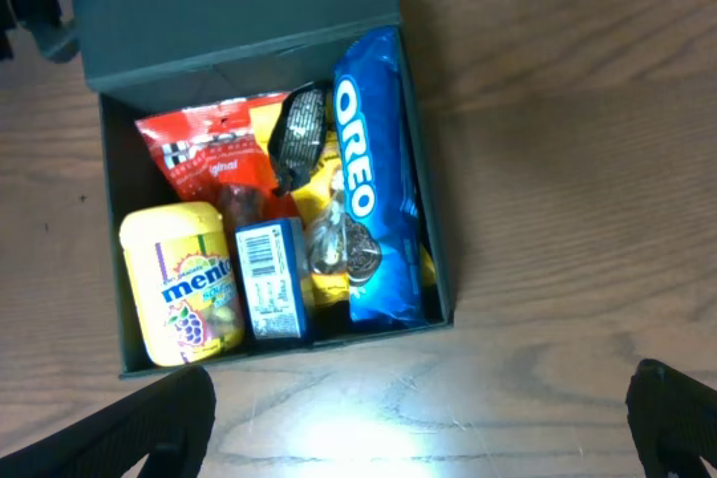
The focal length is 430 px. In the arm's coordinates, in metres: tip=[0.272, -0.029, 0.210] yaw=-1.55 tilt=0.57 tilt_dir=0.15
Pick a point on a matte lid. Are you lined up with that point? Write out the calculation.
Matte lid: at (148, 39)
Where the gripper would land: (444, 325)
Offset right in the picture ≈ -0.184 m
Offset up in the picture ≈ 0.182 m
Picture right, in the arm's axes = (cos(yaw), sin(yaw)) = (cos(-1.55), sin(-1.55)) = (0.021, -1.000)
Picture up, in the arm's axes = (-sin(yaw), cos(yaw)) = (1.000, 0.021)
Move = offset right × picture right + offset up × picture up = -0.184 × (0.021, -1.000) + 0.182 × (1.000, 0.021) = (0.178, 0.188) m
New position = tip + move = (0.272, -0.029) + (0.178, 0.188) = (0.450, 0.159) m
Length of the move = √(0.178² + 0.188²) = 0.259 m
Lined up (within 0.02 m)? 0.259 ≥ 0.02, so no
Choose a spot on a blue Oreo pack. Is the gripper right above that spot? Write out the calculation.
Blue Oreo pack: at (381, 231)
Where the gripper would land: (444, 325)
Offset right in the picture ≈ -0.032 m
Offset up in the picture ≈ 0.057 m
Picture right, in the arm's axes = (cos(yaw), sin(yaw)) = (cos(-1.55), sin(-1.55)) = (0.021, -1.000)
Picture up, in the arm's axes = (-sin(yaw), cos(yaw)) = (1.000, 0.021)
Move = offset right × picture right + offset up × picture up = -0.032 × (0.021, -1.000) + 0.057 × (1.000, 0.021) = (0.056, 0.033) m
New position = tip + move = (0.272, -0.029) + (0.056, 0.033) = (0.328, 0.004) m
Length of the move = √(0.056² + 0.033²) = 0.065 m
Lined up (within 0.02 m)? 0.065 ≥ 0.02, so no
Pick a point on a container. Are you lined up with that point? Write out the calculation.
Container: at (171, 234)
Where the gripper would land: (444, 325)
Offset right in the picture ≈ -0.151 m
Offset up in the picture ≈ 0.055 m
Picture right, in the arm's axes = (cos(yaw), sin(yaw)) = (cos(-1.55), sin(-1.55)) = (0.021, -1.000)
Picture up, in the arm's axes = (-sin(yaw), cos(yaw)) = (1.000, 0.021)
Move = offset right × picture right + offset up × picture up = -0.151 × (0.021, -1.000) + 0.055 × (1.000, 0.021) = (0.052, 0.152) m
New position = tip + move = (0.272, -0.029) + (0.052, 0.152) = (0.324, 0.123) m
Length of the move = √(0.052² + 0.152²) = 0.161 m
Lined up (within 0.02 m)? 0.161 ≥ 0.02, so no
